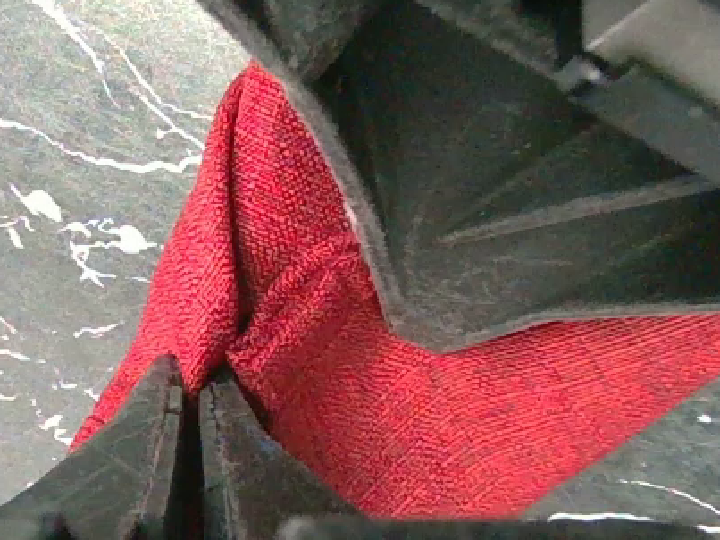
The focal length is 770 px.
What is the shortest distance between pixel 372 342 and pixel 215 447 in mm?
52

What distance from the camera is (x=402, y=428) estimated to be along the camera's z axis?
0.150m

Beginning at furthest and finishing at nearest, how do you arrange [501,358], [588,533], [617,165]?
[501,358]
[617,165]
[588,533]

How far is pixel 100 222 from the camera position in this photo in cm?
16.4

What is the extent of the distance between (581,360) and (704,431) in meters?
0.035

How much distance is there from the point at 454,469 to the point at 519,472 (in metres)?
0.013

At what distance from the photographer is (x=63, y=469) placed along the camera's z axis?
86 millimetres

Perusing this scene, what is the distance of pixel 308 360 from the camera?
0.458ft

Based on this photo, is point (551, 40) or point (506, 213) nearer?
point (551, 40)

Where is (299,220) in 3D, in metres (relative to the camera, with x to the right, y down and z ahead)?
(-0.011, -0.008, 0.134)

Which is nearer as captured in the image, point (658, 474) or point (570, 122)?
point (570, 122)

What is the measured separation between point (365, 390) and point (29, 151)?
0.089 metres

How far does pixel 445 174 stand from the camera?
4.14 inches

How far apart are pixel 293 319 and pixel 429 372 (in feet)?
0.096

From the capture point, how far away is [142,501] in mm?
77

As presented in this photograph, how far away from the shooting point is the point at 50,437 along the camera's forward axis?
0.180 metres

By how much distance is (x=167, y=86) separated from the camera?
0.508 ft

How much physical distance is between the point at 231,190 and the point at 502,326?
0.166 ft

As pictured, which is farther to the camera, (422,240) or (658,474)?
(658,474)

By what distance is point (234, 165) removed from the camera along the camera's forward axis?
0.439 feet

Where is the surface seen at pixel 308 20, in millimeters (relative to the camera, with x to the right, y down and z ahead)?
(-5, -23, 72)

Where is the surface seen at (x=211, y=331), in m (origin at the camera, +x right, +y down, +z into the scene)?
(-0.025, 0.010, 0.129)

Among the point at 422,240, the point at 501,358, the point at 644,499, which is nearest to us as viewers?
the point at 422,240
